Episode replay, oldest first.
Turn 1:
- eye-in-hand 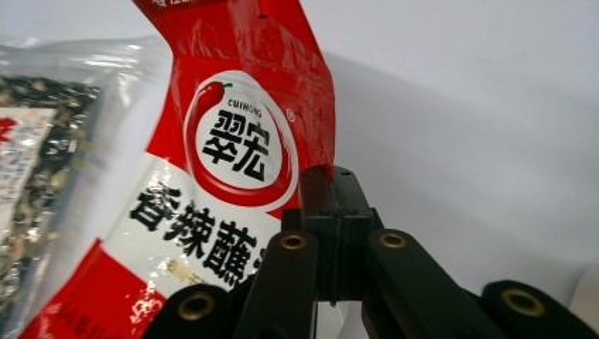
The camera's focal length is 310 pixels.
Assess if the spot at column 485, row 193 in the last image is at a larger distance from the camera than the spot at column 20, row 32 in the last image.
No
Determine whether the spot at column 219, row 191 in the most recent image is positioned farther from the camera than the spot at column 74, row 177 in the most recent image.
No
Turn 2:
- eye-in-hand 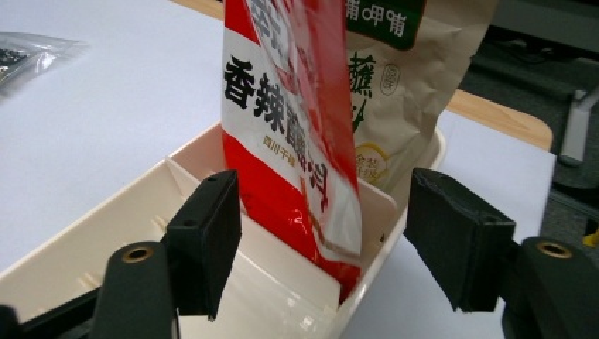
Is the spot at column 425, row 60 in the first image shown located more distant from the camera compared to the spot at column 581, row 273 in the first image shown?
Yes
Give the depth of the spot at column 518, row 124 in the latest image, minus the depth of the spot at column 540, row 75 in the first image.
160 mm
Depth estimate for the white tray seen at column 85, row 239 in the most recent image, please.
169 mm
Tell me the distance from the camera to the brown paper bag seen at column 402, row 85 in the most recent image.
151 mm
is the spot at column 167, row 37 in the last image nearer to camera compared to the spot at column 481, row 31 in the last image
No
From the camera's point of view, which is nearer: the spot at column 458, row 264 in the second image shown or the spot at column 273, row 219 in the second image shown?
The spot at column 458, row 264 in the second image shown
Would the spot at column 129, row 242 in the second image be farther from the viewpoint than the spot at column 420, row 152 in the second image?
Yes
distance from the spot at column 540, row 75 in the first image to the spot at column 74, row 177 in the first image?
284 mm
